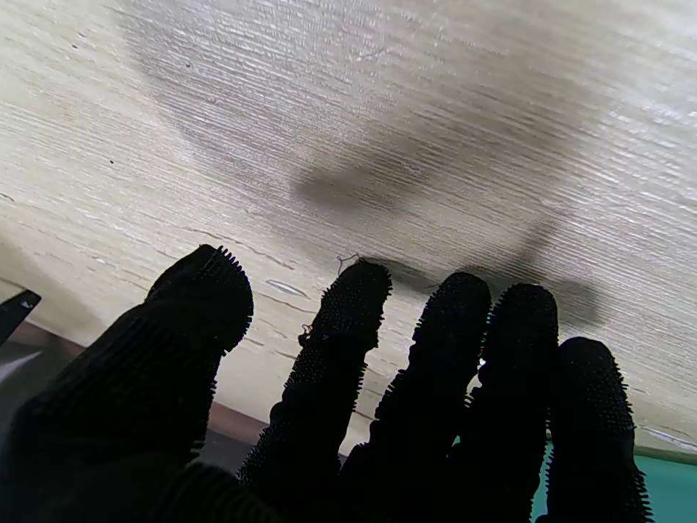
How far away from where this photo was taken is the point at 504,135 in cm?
8.1

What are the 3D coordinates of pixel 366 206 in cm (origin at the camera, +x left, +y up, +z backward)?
(-0.5, 1.5, -11.4)

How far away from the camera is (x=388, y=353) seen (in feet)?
0.62

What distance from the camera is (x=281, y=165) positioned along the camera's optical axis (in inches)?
4.43

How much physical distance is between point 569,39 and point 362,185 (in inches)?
2.19

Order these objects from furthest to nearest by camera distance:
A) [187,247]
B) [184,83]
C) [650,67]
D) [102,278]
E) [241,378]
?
[241,378] → [102,278] → [187,247] → [184,83] → [650,67]

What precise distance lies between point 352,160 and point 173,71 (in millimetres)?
49

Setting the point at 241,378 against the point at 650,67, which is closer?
the point at 650,67

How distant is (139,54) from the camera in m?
0.10

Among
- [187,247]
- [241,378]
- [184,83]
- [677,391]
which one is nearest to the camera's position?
[184,83]

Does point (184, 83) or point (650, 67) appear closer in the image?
point (650, 67)

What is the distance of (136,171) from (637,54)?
0.476 feet

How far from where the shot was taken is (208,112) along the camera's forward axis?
10.7 centimetres

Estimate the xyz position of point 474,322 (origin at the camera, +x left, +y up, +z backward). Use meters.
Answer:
(-0.034, -0.016, -0.106)

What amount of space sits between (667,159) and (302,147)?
7.8 cm

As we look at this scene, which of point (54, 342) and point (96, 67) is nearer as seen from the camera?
point (96, 67)

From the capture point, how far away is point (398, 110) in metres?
0.09

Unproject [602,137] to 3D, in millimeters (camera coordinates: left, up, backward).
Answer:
(-47, 23, -74)

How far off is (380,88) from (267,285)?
115 millimetres

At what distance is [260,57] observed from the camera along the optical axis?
0.287 feet

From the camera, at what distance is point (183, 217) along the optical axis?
157 mm

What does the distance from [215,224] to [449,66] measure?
0.349 ft
